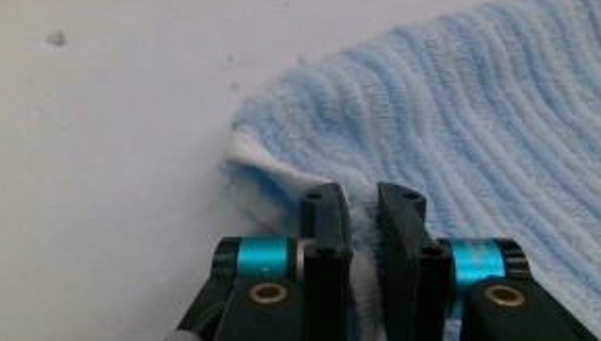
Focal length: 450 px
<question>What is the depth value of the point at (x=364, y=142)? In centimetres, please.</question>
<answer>11.3 cm</answer>
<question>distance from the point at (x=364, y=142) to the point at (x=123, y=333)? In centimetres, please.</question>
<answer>7.1 cm</answer>
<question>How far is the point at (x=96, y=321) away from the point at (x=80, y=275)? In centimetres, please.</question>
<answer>1.2 cm</answer>
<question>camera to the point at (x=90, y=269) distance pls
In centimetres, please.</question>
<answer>10.6 cm</answer>
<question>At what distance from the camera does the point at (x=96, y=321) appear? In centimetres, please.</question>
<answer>9.9 cm</answer>
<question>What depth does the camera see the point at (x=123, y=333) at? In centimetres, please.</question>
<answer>9.8 cm</answer>
